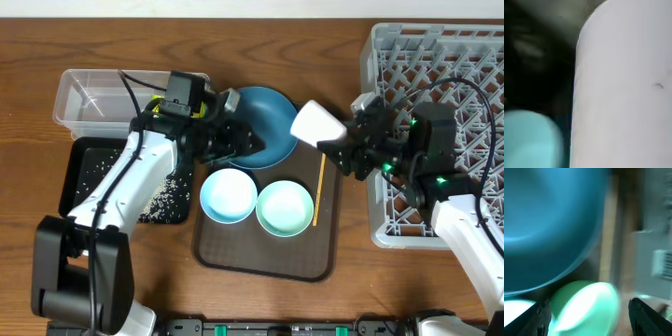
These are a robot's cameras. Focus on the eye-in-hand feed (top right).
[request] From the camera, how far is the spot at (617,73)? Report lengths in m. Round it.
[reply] 0.09 m
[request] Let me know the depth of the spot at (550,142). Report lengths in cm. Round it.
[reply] 33 cm
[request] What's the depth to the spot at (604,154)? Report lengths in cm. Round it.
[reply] 8 cm
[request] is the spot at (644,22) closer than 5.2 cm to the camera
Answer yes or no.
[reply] no
